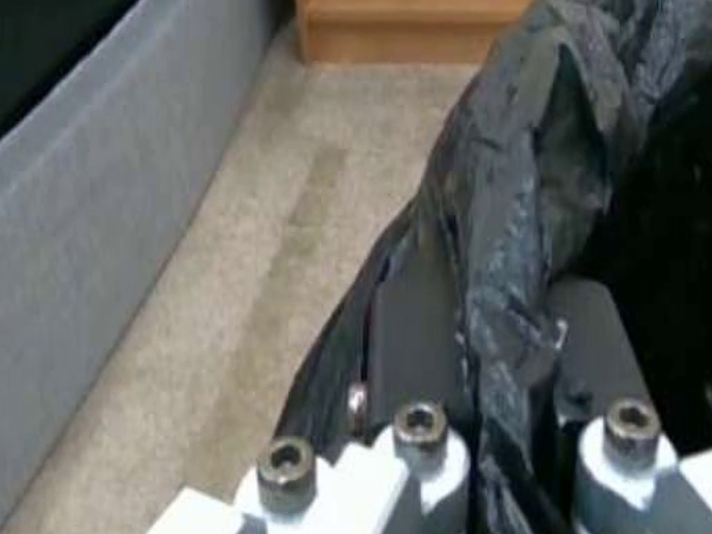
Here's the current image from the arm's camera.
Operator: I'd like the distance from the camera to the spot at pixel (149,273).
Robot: 73.9 cm.
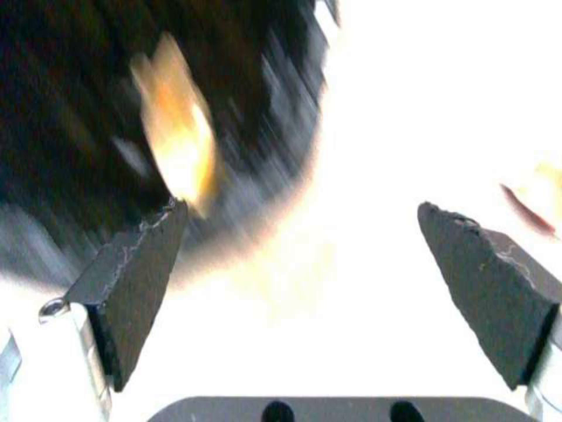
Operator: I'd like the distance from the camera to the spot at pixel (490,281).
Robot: 8.4 cm.
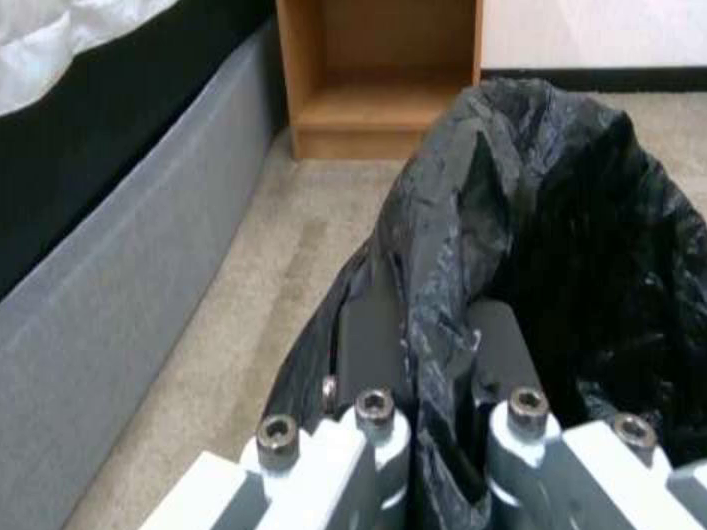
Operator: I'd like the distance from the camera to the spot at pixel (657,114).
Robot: 110.1 cm.
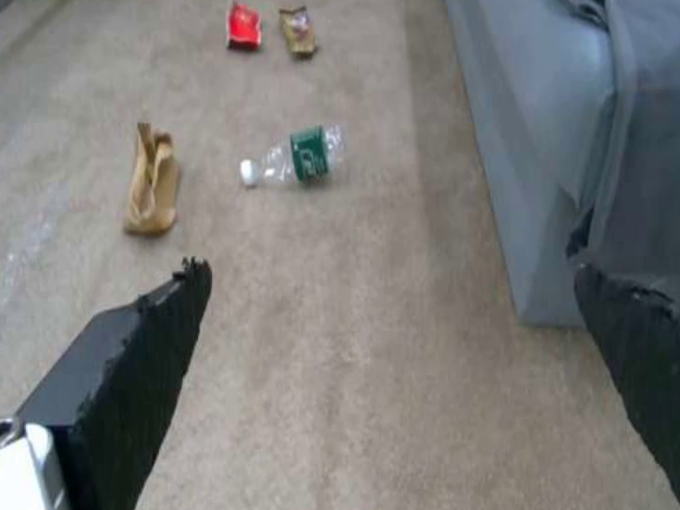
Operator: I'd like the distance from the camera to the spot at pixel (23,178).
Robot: 82.3 cm.
